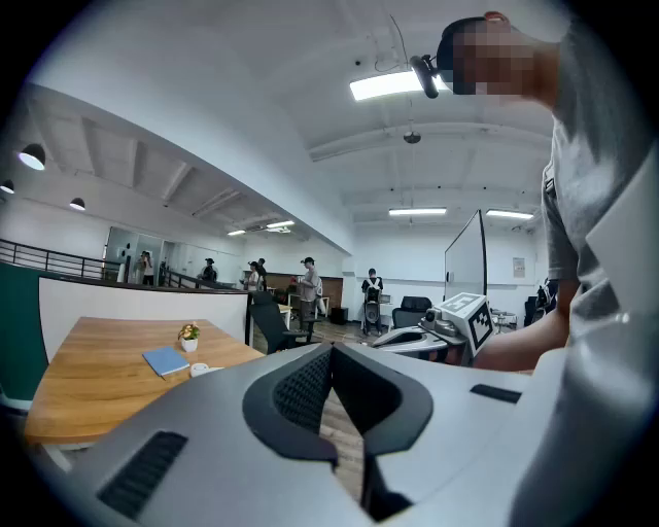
Query: Distance of the fan at pixel (201, 370) from the lens in m?
Result: ~0.43 meters
Query: camera distance: the spot at (382, 211) less than the spot at (449, 247)?
Result: no
Query: Depth-wise, the spot at (425, 234) or the spot at (240, 170): which comes first?
Result: the spot at (240, 170)
Query: Need the farther of the spot at (276, 304) and the spot at (322, 327) from the camera.
Result: the spot at (322, 327)
Query: I want to know how far the spot at (432, 159) is from the camera. Measure in m.
Result: ~2.21 meters
